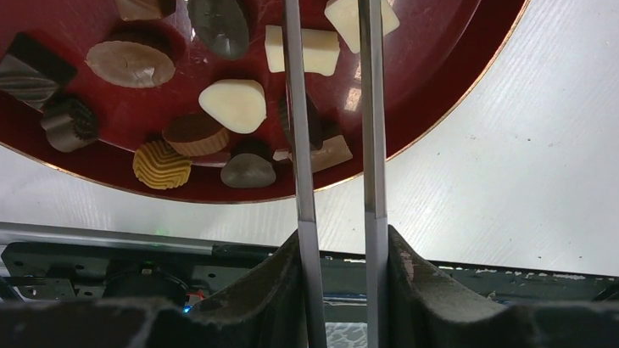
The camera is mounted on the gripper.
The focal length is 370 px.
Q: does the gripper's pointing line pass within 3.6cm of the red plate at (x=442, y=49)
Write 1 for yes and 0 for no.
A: 0
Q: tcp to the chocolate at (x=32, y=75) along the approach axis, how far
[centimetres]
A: About 7cm.
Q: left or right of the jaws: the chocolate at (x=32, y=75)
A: I'd say left.
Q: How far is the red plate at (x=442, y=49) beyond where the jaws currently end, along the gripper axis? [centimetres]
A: 11cm ahead.
